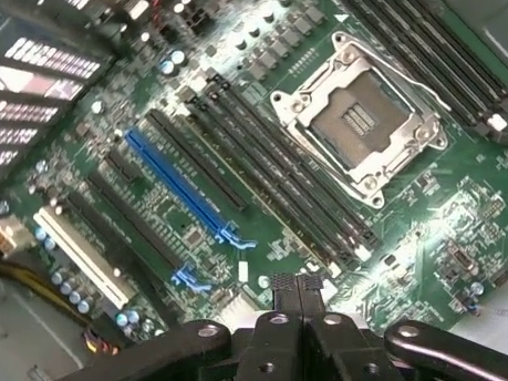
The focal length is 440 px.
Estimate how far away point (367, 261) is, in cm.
29.1
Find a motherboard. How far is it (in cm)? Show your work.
Pixel: (300, 115)
Edge pixels: (122, 329), (452, 13)
Size in the image = √((452 - 122)² + (329 - 13)²) = 457 px
Actual size ≈ 30.8 cm
Distance from the camera = focal length × actual size / size in the image = 440 × 30.8 / 457 = 29.7 cm
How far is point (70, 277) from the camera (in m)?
0.308
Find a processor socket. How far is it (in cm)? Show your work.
Pixel: (359, 115)
Edge pixels: (319, 69), (408, 162)
Size in the image = √((408 - 319)² + (162 - 69)²) = 129 px
Actual size ≈ 8.3 cm
Distance from the camera = focal length × actual size / size in the image = 440 × 8.3 / 129 = 28.3 cm
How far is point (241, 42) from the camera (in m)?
0.287
